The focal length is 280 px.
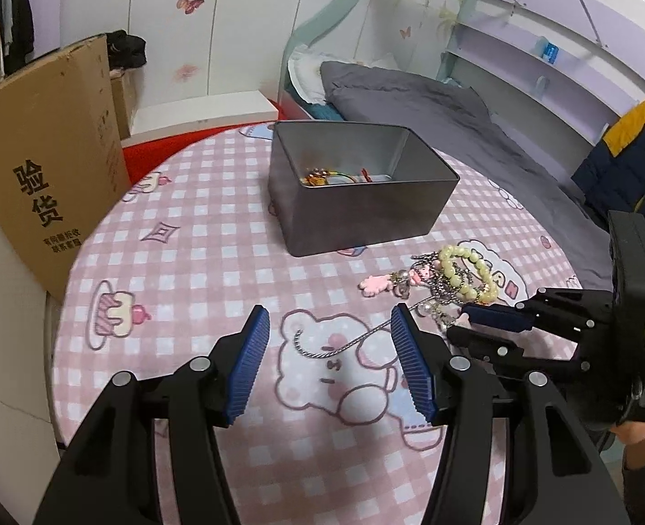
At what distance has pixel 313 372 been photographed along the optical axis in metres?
0.16

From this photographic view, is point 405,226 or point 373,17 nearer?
point 405,226

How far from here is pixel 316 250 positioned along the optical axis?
0.708 feet

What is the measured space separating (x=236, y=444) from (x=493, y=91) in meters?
2.00

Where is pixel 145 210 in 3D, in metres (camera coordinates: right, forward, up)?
(-0.159, 0.211, 0.043)

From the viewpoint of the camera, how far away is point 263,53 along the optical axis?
1.05 metres

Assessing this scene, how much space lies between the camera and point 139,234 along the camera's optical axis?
0.19 meters

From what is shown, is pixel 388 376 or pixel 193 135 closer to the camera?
pixel 388 376

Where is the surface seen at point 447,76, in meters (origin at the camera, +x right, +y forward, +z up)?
(0.896, 1.535, 1.311)

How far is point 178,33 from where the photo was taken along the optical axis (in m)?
0.78

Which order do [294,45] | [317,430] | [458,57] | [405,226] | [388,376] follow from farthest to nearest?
[458,57] → [294,45] → [405,226] → [388,376] → [317,430]

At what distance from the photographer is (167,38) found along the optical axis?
30.32 inches

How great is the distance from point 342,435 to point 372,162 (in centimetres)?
25.4

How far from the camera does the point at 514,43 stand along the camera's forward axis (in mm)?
954

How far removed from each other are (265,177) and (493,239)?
0.850 ft

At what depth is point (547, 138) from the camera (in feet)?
3.52

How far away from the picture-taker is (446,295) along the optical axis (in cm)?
21.4

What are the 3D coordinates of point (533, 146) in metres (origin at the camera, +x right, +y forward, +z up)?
(1.227, 1.174, 0.645)

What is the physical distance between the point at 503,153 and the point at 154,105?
161.4cm

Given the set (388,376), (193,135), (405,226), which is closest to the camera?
(388,376)

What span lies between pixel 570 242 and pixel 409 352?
38.78 inches

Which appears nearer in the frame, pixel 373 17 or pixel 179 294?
pixel 179 294

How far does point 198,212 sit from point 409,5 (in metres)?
1.74
